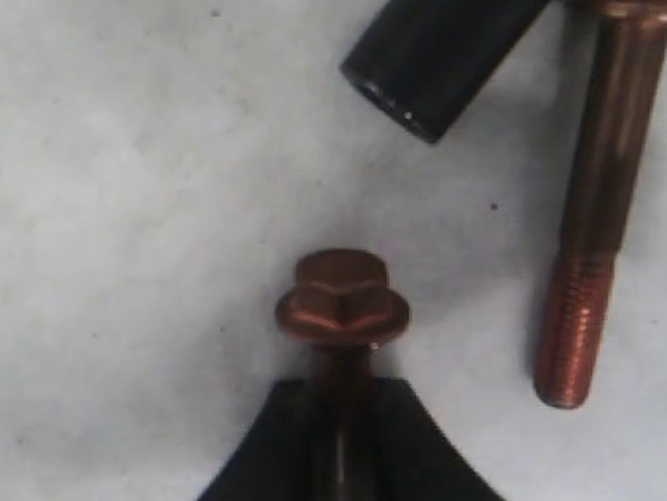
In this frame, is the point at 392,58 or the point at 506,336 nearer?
the point at 392,58

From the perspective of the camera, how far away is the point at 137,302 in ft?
0.34

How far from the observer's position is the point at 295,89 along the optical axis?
0.322 feet

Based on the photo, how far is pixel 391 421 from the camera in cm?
9.8

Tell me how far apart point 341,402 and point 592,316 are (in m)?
0.04

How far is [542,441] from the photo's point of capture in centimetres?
12.9

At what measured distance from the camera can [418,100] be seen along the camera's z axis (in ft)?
0.29

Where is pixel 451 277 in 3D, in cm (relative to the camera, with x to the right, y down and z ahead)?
(1.9, 0.4, 11.4)

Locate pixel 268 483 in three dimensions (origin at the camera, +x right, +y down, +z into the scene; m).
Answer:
(-0.008, 0.027, 0.083)

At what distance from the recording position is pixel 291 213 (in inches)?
4.11

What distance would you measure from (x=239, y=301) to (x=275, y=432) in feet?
0.07

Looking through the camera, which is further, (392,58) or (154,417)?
(154,417)

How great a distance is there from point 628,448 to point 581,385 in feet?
0.10

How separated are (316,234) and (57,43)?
0.145 ft

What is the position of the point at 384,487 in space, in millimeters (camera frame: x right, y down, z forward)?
(7, 32, 94)

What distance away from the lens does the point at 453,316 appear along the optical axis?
0.382ft

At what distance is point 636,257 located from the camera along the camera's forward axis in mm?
121

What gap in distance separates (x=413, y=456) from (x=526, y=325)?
0.04 m

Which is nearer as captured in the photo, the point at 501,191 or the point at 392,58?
the point at 392,58

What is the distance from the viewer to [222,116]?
0.10 metres

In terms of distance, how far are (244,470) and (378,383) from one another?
32mm
